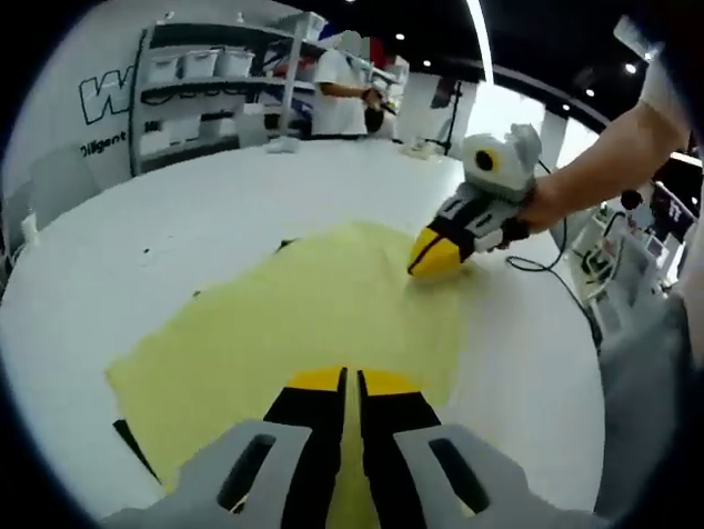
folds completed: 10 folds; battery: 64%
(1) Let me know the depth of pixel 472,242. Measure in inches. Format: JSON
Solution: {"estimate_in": 8}
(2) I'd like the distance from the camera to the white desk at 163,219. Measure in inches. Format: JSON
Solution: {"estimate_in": 12}
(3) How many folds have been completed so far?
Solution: 10 folds have been completed.
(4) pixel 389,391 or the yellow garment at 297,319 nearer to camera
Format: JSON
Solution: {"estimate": "pixel 389,391"}
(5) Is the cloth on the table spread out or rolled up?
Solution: Spread out
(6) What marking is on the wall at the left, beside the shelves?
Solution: It has dark lettering, including a large outlined W.
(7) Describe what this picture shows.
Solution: Two grippers with yellow tips, one held by a person's hand, are at a white table with a yellow cloth on it, while another person stands near shelves in the background.
